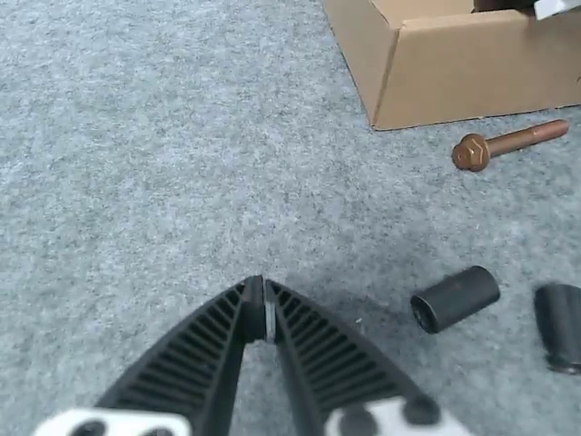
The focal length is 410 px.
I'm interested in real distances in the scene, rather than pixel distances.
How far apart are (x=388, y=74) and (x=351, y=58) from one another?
5.6 cm

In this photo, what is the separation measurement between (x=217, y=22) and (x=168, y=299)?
8.16 inches

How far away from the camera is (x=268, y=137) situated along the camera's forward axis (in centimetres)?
24.1

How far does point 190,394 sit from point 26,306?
0.143 m

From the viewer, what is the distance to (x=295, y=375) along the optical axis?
0.092 m

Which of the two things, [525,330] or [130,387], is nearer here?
[130,387]

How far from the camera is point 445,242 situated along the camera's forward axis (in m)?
0.207

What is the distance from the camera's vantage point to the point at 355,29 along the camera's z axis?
23.8cm

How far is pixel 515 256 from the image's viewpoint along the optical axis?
0.667 feet

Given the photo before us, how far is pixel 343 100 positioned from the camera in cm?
25.8

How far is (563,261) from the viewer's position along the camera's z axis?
202 millimetres

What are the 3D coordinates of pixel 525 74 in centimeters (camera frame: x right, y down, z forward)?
(12.7, -7.7, 22.1)

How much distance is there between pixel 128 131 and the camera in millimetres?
242

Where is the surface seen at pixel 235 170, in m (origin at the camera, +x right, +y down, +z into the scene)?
(-0.030, -0.027, 0.228)

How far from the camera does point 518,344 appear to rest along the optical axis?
181 millimetres

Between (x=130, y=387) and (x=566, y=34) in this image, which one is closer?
(x=130, y=387)

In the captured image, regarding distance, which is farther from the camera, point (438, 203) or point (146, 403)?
point (438, 203)

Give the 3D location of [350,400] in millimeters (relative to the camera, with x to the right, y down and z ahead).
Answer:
(12, 36, 81)

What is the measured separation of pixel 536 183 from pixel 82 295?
241 millimetres

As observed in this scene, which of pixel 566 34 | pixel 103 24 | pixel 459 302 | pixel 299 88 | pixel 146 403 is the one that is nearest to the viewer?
pixel 146 403

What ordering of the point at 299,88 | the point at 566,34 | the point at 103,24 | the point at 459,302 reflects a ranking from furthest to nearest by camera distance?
the point at 103,24 → the point at 299,88 → the point at 566,34 → the point at 459,302

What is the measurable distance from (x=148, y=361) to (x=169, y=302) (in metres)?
0.100

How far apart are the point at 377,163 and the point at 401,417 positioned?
17.4 cm
